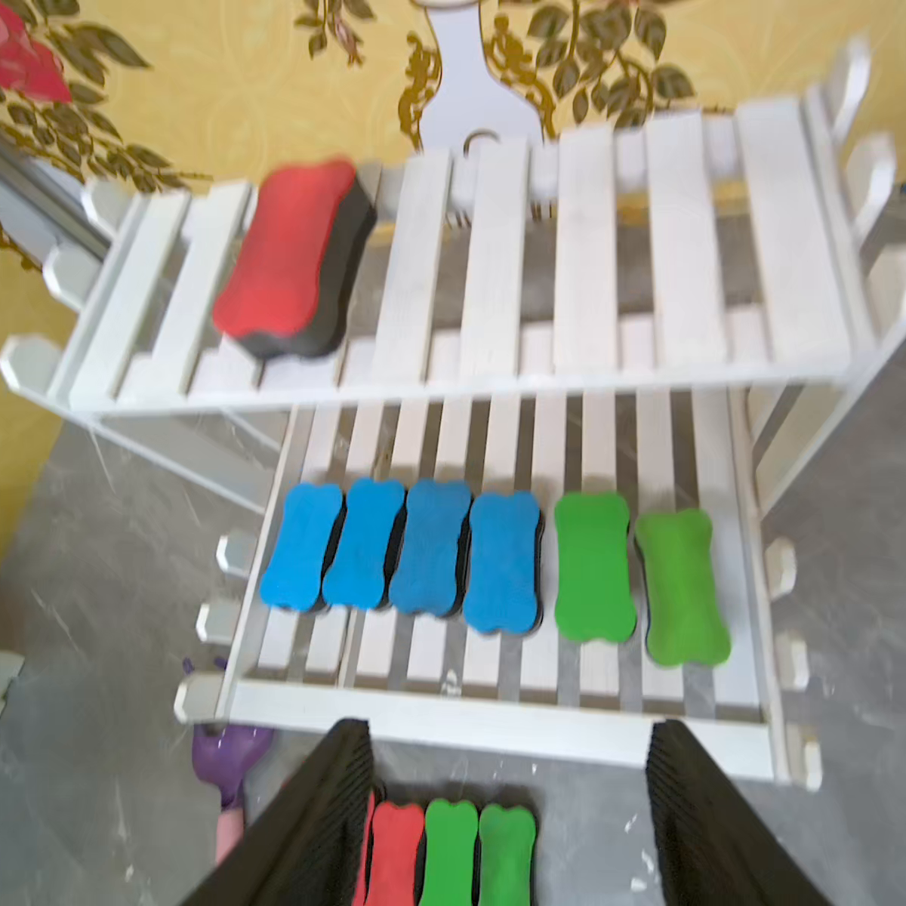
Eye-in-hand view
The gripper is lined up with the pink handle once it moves 20 centimeters left and 31 centimeters down.
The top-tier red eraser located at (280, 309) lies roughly 14 centimeters from the fingertips.
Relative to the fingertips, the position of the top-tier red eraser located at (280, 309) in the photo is higher.
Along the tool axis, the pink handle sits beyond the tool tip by 16 centimeters.
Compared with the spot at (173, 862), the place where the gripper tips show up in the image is higher.
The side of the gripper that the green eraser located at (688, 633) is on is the right.
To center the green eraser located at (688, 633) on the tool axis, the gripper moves 9 centimeters right and 9 centimeters down.
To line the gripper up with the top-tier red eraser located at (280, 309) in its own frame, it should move 7 centimeters left and 5 centimeters up.
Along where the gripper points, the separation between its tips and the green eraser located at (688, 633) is 12 centimeters.
